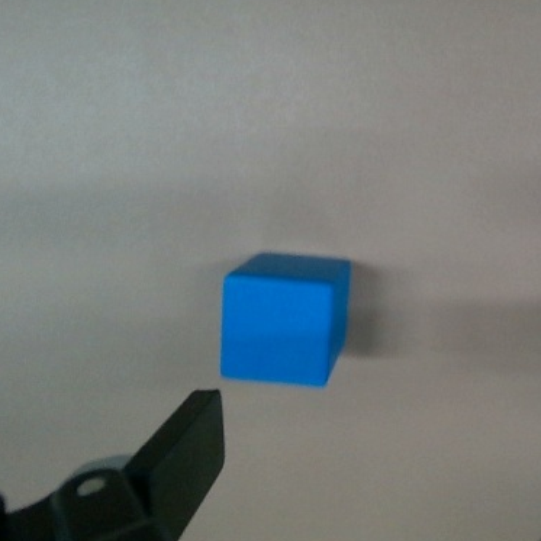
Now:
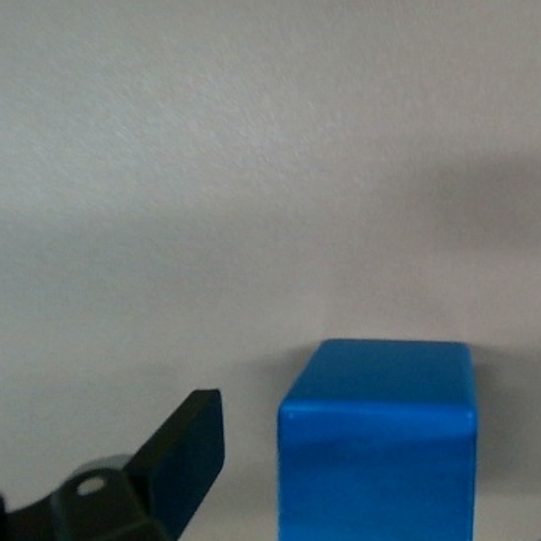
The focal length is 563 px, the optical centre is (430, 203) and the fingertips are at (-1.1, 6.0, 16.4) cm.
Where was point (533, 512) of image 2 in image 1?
[386, 372]
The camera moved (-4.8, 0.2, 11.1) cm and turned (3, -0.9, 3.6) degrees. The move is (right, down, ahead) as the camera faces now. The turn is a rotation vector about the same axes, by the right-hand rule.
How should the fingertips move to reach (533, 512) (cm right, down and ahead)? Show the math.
Match in image 1: (386, 372)
Lens distortion: small
Corrected for the turn = (386, 372) rotated by (-3, 0.9, -3.6) degrees = (406, 407)
Parallax in x = 406 − 533 = -127 px
Pixels from centre = 406 − 430 = -24 px
Depth = (focal length × move right − pixels from centre × move ahead) / parallax = (563 × (-4.8) − (-24) × 11.1) / (-127) = (-2702.4 − (-266.4)) / (-127) = -2436 / (-127) = 19.2 cm
Right of the camera = (x − centre x) × depth / focal length = (533 − 430) × 19.2 / 563 = 3.5 cm
Down from the camera = (y − centre y) × depth / focal length = (512 − 203) × 19.2 / 563 = 10.5 cm
From the fingertips = (right, down, depth) − fingertips = (3.5, 10.5, 19.2) − (-1.1, 6.0, 16.4) = (4.6, 4.5, 2.8) cm
Between the fingers? no
